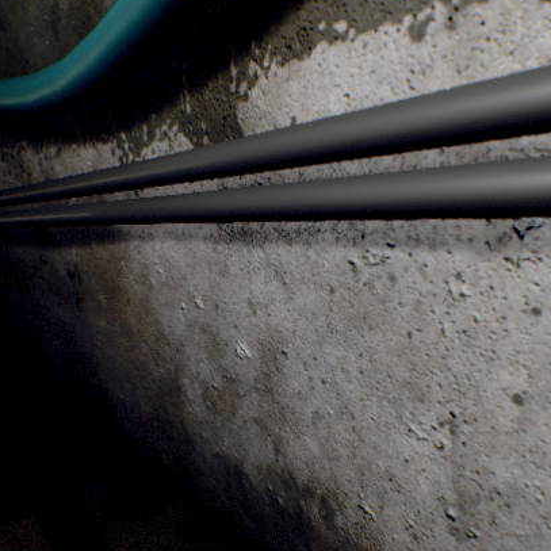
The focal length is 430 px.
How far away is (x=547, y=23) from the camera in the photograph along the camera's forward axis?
58 centimetres

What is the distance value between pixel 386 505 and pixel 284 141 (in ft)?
2.52

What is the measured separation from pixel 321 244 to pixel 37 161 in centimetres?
151

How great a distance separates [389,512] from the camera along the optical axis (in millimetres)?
888

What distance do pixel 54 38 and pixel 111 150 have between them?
0.42m

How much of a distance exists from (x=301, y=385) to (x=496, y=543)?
49 centimetres

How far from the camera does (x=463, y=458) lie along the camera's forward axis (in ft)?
2.44

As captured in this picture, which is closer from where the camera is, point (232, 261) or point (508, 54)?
point (508, 54)

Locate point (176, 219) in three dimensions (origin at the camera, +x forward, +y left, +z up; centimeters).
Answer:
(110, 25, 13)

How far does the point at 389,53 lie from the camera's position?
0.73m

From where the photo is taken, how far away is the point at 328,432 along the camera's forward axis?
38.8 inches

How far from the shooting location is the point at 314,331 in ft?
3.16

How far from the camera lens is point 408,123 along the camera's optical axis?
615 mm

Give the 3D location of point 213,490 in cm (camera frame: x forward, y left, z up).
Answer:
(144, 22, -77)

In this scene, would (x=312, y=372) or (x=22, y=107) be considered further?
(x=22, y=107)

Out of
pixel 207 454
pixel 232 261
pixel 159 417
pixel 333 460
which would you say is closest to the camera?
pixel 333 460

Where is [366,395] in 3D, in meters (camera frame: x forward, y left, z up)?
(0.88, -0.19, -0.26)

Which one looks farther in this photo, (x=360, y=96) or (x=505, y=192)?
(x=360, y=96)

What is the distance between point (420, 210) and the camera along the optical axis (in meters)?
0.64

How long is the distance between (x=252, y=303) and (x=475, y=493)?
2.09 feet

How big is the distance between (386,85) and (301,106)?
185 mm

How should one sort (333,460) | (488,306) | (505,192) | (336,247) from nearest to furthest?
(505,192) → (488,306) → (336,247) → (333,460)

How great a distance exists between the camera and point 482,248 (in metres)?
0.67
